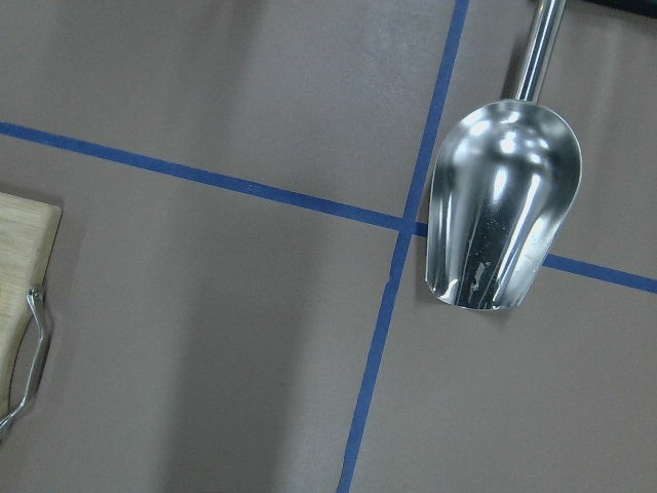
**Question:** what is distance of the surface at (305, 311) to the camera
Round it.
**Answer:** ~36 centimetres

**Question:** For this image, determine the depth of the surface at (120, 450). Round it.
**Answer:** ~36 centimetres

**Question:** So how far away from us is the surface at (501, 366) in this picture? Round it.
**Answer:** ~35 centimetres

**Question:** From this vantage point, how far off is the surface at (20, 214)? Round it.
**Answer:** ~35 centimetres

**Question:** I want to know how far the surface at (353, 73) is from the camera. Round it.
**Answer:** ~37 centimetres

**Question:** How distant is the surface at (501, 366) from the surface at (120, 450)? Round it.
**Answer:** ~29 centimetres

